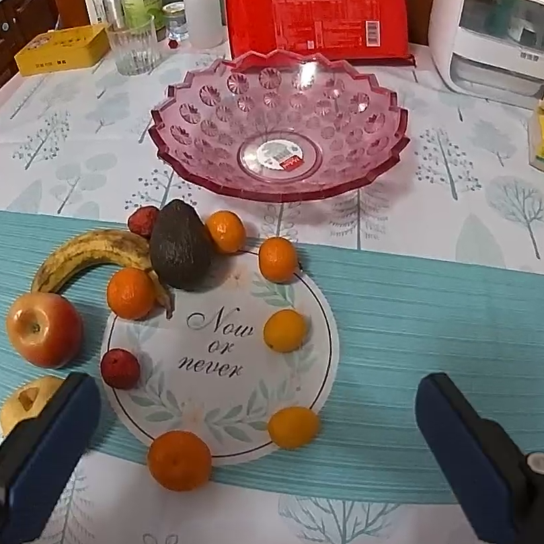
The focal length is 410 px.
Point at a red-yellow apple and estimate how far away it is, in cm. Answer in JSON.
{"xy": [45, 326], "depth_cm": 29.9}
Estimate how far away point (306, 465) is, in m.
0.280
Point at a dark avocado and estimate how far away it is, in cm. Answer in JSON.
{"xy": [183, 247], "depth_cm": 34.0}
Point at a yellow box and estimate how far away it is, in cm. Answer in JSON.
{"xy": [71, 47], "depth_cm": 61.8}
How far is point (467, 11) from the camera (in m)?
0.436
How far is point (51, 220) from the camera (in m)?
0.432
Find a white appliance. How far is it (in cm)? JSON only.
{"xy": [523, 7], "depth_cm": 40.3}
